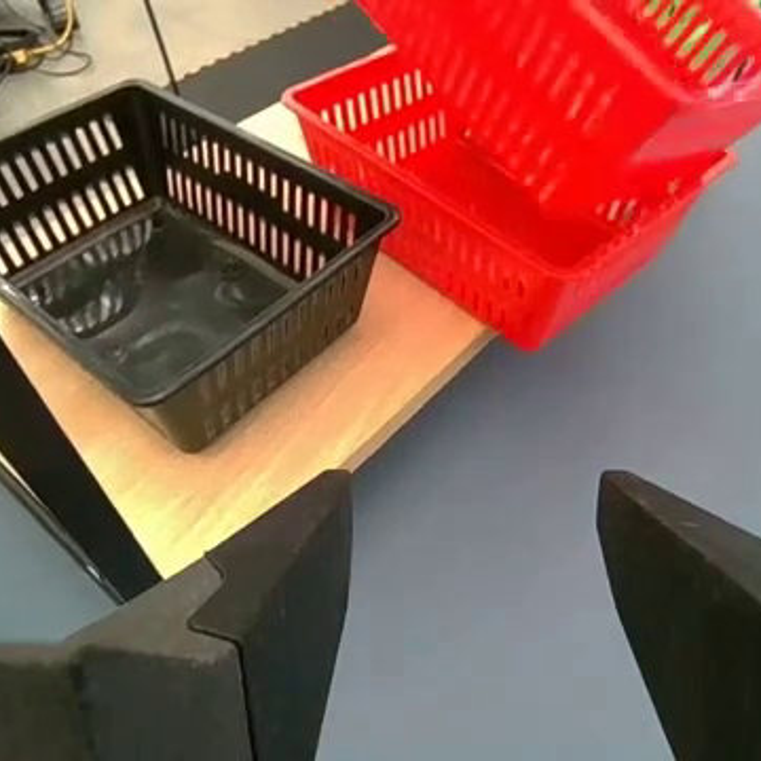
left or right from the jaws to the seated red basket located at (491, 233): Right
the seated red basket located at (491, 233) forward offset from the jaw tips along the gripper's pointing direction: 0.16 meters
